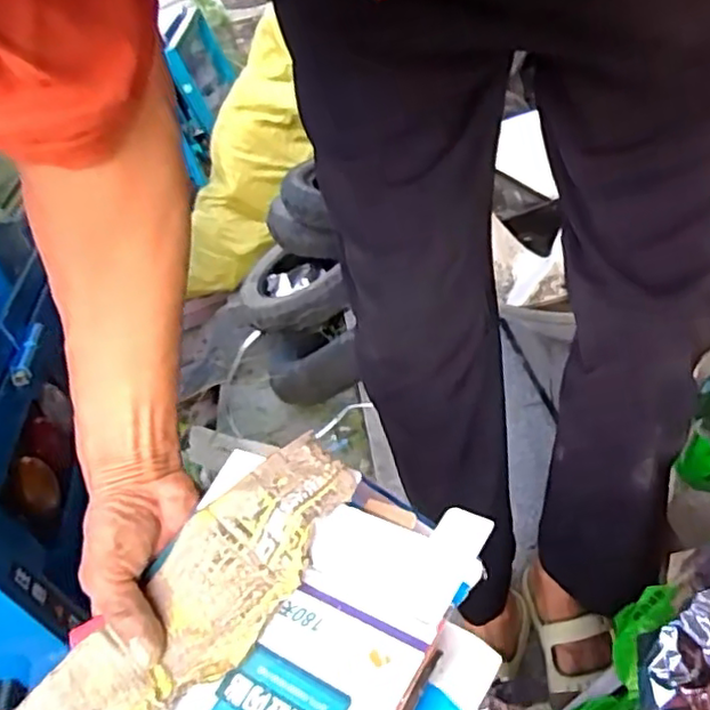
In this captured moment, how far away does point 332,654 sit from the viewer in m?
0.304

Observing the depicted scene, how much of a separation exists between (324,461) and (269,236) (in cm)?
139.2

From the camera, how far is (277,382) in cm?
136.7

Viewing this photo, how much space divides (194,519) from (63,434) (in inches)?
16.24

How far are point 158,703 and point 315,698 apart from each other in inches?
3.12

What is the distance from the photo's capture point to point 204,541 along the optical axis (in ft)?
1.233

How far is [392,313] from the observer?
20.95 inches

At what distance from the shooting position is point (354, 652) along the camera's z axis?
29.8 cm

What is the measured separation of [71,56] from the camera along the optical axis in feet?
0.948

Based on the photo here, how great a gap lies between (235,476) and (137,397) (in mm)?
70

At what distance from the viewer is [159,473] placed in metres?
0.411

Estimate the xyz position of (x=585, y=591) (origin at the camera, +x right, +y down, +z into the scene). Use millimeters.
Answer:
(238, 245, 651)

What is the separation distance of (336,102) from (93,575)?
1.129 feet

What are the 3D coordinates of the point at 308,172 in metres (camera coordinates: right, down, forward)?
(-0.077, -0.360, 1.473)

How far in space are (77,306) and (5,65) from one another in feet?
0.404

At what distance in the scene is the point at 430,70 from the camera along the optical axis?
0.478m

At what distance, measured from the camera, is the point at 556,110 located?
0.482 metres

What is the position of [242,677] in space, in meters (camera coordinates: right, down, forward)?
(-0.050, 0.153, 0.317)
